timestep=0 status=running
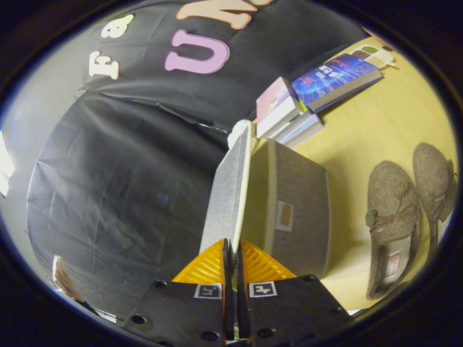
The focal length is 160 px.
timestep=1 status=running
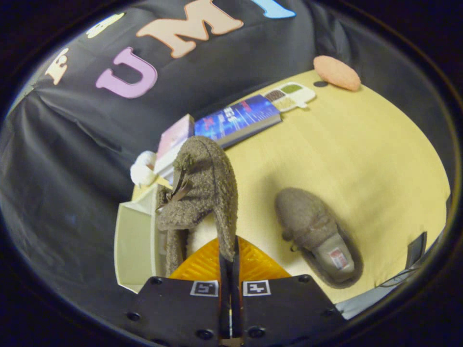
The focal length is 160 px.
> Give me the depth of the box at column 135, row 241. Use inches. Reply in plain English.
Seen from the camera, the box at column 135, row 241 lies at a depth of 13.4 inches.
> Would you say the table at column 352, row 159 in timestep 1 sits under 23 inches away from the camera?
Yes.
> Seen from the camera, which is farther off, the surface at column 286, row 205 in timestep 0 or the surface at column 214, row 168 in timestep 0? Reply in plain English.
Of the surface at column 286, row 205 in timestep 0 and the surface at column 214, row 168 in timestep 0, the camera is farther from the surface at column 214, row 168 in timestep 0.
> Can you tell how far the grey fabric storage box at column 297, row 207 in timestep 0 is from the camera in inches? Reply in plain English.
As far as I can tell, the grey fabric storage box at column 297, row 207 in timestep 0 is 8.0 inches from the camera.
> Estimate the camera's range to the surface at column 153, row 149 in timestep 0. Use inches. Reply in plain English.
In camera coordinates, the surface at column 153, row 149 in timestep 0 has a depth of 32.1 inches.
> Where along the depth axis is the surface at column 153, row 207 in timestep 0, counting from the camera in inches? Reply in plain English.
The surface at column 153, row 207 in timestep 0 sits 28.8 inches from the camera.
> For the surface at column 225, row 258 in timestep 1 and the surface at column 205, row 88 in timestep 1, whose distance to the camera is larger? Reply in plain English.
Of the surface at column 225, row 258 in timestep 1 and the surface at column 205, row 88 in timestep 1, the one sitting further away is the surface at column 205, row 88 in timestep 1.
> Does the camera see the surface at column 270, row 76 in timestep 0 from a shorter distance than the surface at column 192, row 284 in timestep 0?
No.
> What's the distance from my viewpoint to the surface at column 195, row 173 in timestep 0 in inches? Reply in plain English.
Measured from the camera, the surface at column 195, row 173 in timestep 0 is 34.3 inches away.
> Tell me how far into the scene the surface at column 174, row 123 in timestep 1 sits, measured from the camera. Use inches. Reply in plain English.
The surface at column 174, row 123 in timestep 1 appears at a camera distance of 31.1 inches.
